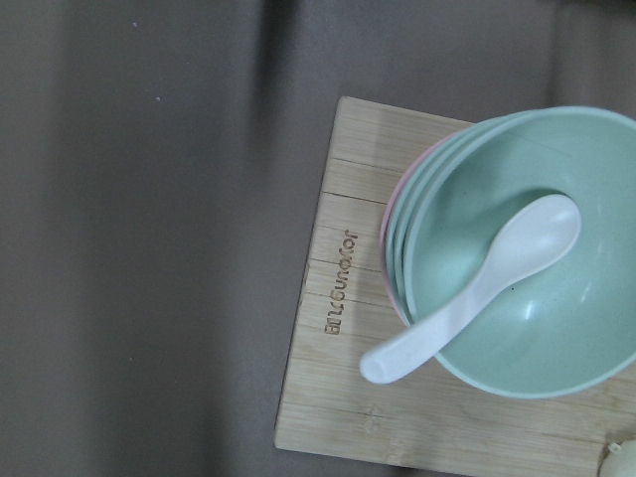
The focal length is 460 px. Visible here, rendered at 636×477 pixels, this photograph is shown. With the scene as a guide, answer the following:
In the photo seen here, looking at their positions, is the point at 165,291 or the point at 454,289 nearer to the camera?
the point at 454,289

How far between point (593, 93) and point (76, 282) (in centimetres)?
38.0

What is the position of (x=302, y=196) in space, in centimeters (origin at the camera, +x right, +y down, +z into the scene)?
(-1.1, -2.8, 31.4)

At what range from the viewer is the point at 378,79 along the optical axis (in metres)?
0.311

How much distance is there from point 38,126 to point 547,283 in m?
0.328

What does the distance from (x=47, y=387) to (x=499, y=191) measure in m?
0.314

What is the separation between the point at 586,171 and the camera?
0.746 ft

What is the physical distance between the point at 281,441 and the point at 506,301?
0.568 feet

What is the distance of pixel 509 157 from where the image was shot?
22.6 centimetres

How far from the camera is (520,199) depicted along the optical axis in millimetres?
241

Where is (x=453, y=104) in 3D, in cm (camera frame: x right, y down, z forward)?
(9.2, -9.1, 31.6)

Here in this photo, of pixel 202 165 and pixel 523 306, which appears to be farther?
pixel 202 165

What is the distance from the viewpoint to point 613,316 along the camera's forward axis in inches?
9.04

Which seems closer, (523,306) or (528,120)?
(528,120)

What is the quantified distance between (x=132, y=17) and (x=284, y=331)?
23.1cm

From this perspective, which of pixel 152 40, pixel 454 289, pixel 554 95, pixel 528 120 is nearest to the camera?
pixel 528 120

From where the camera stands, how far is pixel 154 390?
31.7 centimetres

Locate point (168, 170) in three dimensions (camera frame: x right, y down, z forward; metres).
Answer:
(-0.101, -0.044, 0.307)

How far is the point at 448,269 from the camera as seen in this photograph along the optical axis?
239 millimetres

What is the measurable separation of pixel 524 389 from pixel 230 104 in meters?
0.241

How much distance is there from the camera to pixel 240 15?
30.2 centimetres

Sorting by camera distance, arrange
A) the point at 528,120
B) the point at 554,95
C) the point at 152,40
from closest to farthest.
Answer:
1. the point at 528,120
2. the point at 152,40
3. the point at 554,95

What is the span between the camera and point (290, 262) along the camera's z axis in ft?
1.038
